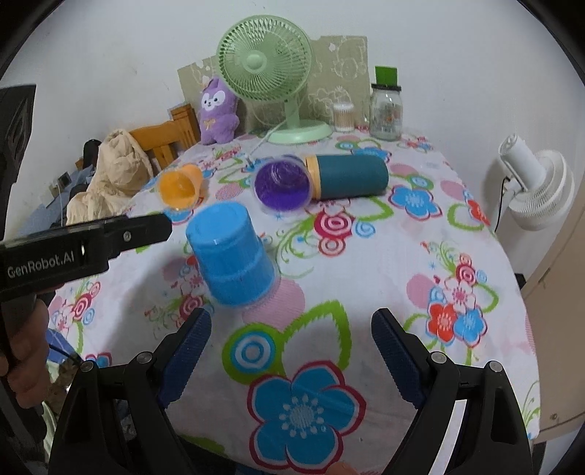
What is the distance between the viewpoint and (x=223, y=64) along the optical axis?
1.167 feet

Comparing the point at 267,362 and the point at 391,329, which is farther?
the point at 267,362

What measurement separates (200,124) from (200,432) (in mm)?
723

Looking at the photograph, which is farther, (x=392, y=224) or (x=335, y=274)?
(x=392, y=224)

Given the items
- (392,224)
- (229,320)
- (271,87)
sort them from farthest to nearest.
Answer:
(271,87)
(392,224)
(229,320)

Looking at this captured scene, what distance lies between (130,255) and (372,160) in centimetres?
38.4

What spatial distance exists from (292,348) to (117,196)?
860mm

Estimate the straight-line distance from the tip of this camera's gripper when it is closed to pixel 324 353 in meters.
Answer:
0.06

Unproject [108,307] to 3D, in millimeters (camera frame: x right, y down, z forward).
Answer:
(-240, 76, 217)

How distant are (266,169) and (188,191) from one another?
18.8 centimetres

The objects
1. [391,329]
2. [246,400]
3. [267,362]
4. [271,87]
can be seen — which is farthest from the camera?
[271,87]

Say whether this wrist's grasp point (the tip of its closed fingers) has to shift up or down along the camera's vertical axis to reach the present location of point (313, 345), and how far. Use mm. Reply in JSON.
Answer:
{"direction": "down", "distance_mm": 40}

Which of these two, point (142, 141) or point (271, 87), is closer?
point (271, 87)

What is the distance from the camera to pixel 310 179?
264 millimetres

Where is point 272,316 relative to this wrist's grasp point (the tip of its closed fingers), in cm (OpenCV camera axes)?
(-1.7, 2.3, 6.4)

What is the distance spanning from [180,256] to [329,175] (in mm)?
216

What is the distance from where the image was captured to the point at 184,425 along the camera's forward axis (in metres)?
0.12

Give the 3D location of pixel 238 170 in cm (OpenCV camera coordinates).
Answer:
(-10.5, -15.9, 42.2)

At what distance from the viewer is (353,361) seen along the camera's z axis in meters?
0.15

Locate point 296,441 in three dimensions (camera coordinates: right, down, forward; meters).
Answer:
(0.004, 0.134, 0.115)

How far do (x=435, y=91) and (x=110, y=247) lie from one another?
0.75m

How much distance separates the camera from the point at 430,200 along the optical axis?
28.0 cm

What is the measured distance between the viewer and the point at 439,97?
426 mm

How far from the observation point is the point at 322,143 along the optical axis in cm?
47.2

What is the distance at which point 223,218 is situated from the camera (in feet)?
0.56

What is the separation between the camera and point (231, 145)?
55.6 cm

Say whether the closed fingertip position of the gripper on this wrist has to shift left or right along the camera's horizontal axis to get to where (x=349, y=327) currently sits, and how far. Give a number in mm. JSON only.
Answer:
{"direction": "right", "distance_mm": 48}
